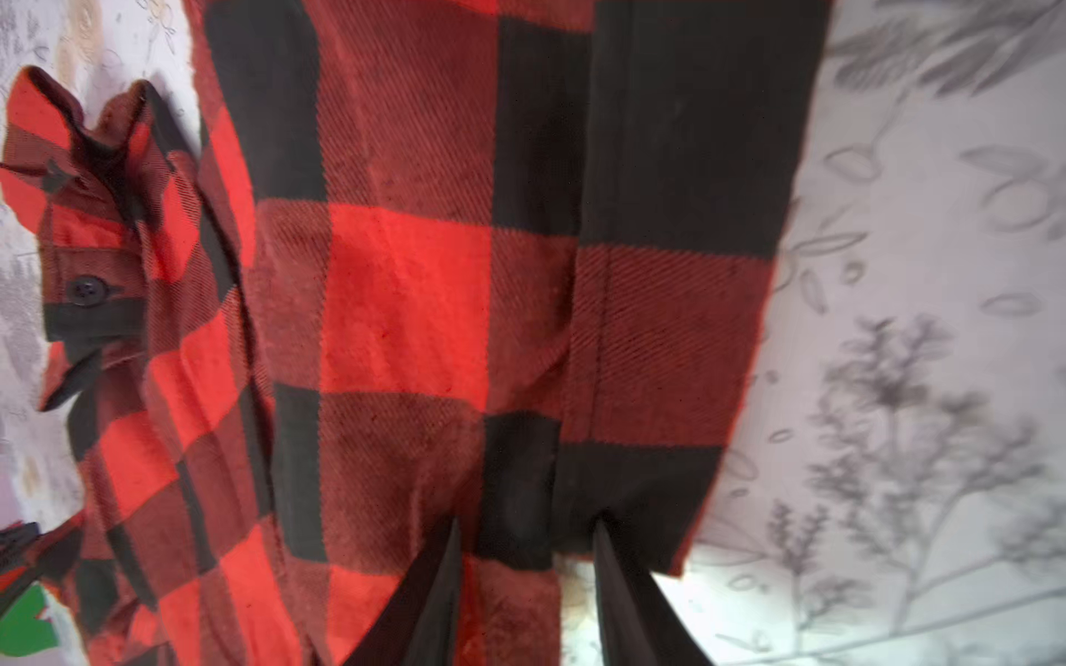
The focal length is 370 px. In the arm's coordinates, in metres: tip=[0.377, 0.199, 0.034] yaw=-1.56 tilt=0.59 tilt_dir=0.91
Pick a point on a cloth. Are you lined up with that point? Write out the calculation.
Cloth: at (405, 317)
Going straight down, the gripper lands at: (522, 538)
Error right in the image: about -0.019 m
Error up in the image: about 0.053 m
Image right, in the arm's axes = (cos(yaw), sin(yaw)) = (cos(-1.56), sin(-1.56)) = (0.011, -1.000)
Image up, in the arm's axes = (-sin(yaw), cos(yaw)) = (1.000, 0.011)
Move = error right * image right + error up * image up = -0.019 * (0.011, -1.000) + 0.053 * (1.000, 0.011) = (0.053, 0.020) m
New position = tip + move = (0.377, 0.199) + (0.053, 0.020) = (0.430, 0.219) m
Distance to move = sqrt(0.053^2 + 0.020^2) = 0.057 m
Lined up (within 0.02 m)? 0.057 >= 0.02, so no
